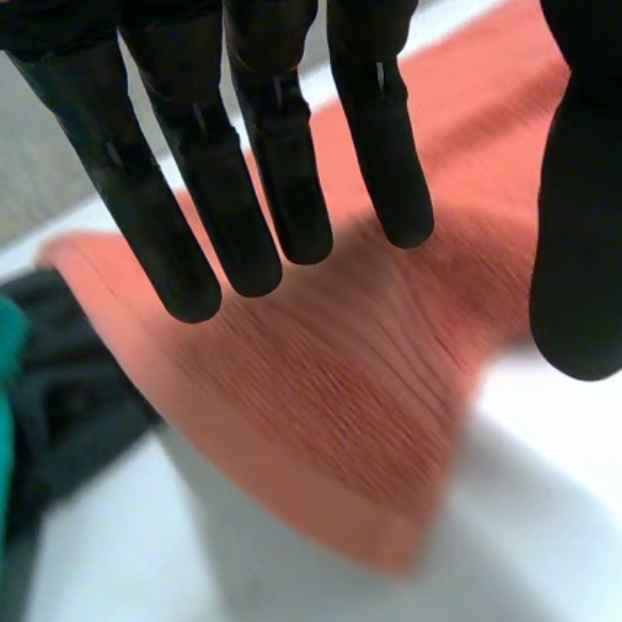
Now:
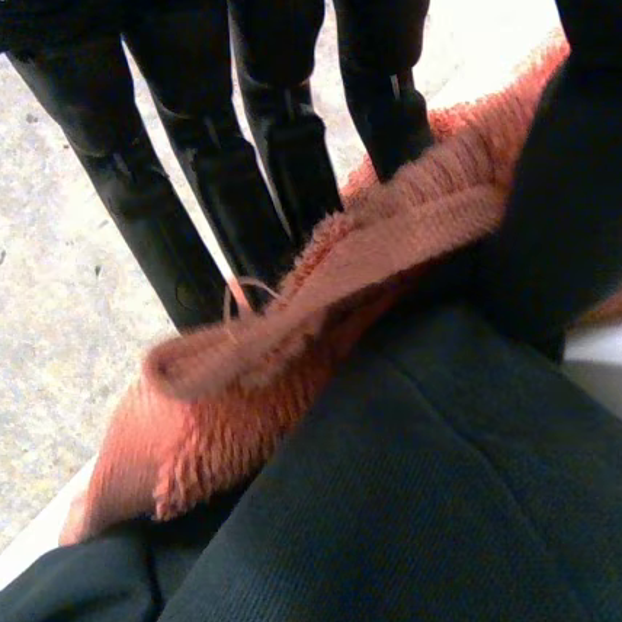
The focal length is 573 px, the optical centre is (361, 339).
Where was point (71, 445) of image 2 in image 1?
[41, 205]
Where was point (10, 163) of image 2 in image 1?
out of view
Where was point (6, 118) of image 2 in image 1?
out of view
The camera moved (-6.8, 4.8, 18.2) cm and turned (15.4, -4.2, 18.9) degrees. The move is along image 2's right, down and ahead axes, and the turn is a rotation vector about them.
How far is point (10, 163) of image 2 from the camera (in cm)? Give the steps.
Same point in image 1: out of view, so can't triangulate
Depth ≈ 42.0 cm
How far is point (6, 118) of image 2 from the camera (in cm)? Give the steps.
Same point in image 1: out of view, so can't triangulate
Depth ≈ 41.8 cm
